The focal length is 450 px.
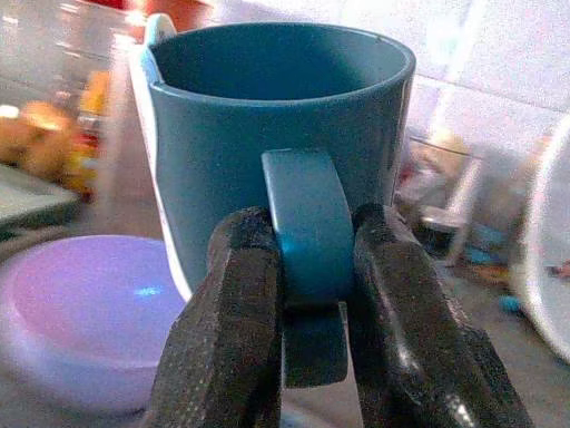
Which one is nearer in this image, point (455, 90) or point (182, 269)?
point (182, 269)

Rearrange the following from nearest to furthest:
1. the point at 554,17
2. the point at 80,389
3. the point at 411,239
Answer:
the point at 411,239
the point at 80,389
the point at 554,17

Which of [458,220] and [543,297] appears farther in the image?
[458,220]

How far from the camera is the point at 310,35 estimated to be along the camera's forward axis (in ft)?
0.509

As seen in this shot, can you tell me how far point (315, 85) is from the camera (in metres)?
0.163

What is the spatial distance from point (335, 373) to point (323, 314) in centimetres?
1.6

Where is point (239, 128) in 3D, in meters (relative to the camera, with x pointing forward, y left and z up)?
(0.097, 0.010, 0.018)

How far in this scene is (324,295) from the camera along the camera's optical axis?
3.18 inches

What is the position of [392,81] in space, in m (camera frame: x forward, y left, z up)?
(0.107, -0.026, 0.032)

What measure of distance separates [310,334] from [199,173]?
0.045 metres

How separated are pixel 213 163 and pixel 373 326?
5.5 cm

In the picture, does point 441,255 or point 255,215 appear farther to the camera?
point 441,255

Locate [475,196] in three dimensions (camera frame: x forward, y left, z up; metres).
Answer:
(0.656, -0.275, 0.025)

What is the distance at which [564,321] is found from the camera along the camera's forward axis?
441 mm

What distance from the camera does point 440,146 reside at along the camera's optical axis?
27.00 inches

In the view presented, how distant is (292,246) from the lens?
80 mm

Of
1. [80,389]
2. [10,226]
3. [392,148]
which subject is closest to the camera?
[392,148]

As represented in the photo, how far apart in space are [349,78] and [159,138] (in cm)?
7.7

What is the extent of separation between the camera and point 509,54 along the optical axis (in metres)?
0.617

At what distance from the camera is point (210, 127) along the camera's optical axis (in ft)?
0.323

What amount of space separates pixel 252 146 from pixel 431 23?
619 mm

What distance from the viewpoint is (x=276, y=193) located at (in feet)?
0.295

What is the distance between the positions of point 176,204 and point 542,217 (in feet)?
1.510
